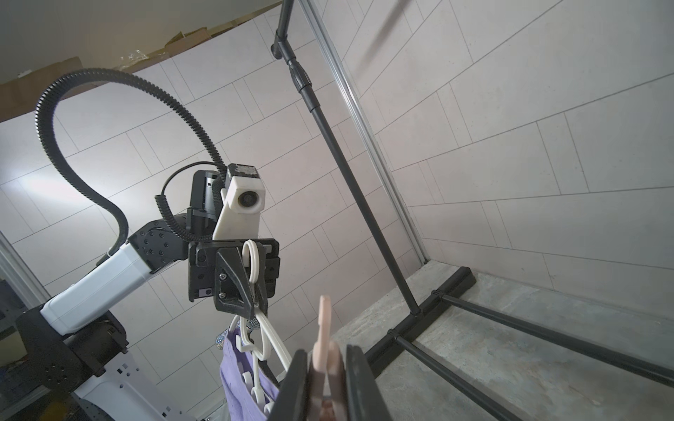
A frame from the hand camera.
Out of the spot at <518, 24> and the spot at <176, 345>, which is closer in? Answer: spot at <518, 24>
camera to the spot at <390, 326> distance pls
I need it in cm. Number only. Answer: 65.3
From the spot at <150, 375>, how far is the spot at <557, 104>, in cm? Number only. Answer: 112.2
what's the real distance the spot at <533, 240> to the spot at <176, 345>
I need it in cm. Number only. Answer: 97.6
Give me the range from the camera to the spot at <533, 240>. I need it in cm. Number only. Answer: 49.5
